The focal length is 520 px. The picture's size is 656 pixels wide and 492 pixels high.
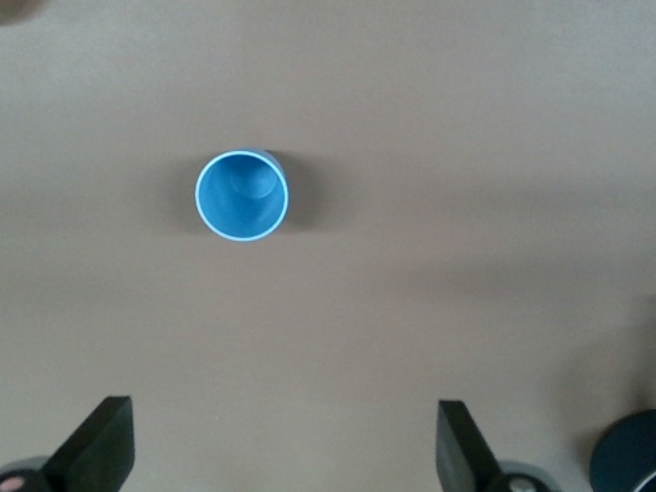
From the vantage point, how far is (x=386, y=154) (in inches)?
21.07

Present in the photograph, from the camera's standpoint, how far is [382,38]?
499 millimetres

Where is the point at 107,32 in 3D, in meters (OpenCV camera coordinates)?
(-0.217, -0.210, 0.495)

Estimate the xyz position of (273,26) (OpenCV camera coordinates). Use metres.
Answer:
(-0.054, -0.215, 0.495)

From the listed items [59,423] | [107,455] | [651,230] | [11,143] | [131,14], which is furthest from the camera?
[59,423]

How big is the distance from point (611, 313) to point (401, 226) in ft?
0.87

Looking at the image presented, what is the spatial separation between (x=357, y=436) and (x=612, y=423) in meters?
0.31

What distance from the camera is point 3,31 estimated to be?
494 mm

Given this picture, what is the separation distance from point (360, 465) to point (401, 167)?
1.235 feet

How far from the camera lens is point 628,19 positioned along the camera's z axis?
495 mm

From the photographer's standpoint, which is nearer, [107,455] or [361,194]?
[107,455]

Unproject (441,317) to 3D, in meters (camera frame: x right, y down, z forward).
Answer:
(0.129, 0.081, 0.593)

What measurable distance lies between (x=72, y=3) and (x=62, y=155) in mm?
152

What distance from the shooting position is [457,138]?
1.739ft

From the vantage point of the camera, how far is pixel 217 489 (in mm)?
666

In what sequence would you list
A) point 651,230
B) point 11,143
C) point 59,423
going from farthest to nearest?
point 59,423
point 651,230
point 11,143

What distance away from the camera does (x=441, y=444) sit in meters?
0.14

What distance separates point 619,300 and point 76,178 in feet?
2.01

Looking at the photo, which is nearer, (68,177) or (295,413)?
(68,177)

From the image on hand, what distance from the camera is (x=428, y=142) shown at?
53.1 centimetres

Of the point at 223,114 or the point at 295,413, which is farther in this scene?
the point at 295,413

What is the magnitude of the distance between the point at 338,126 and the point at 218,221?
16.1cm

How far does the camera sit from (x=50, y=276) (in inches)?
22.59
